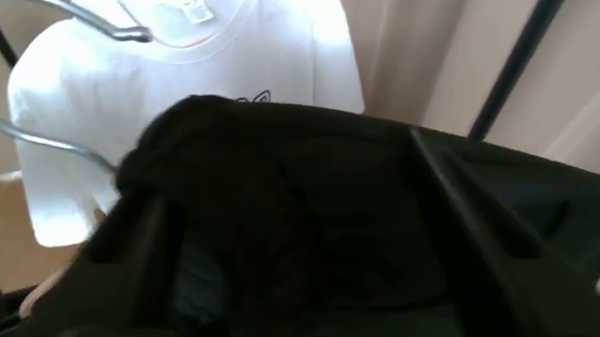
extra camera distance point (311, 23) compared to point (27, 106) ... 13 cm.
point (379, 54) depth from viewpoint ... 68 cm.
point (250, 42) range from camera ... 49 cm.
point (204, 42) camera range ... 45 cm.
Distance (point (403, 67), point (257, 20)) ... 30 cm.
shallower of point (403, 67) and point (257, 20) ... Point (257, 20).
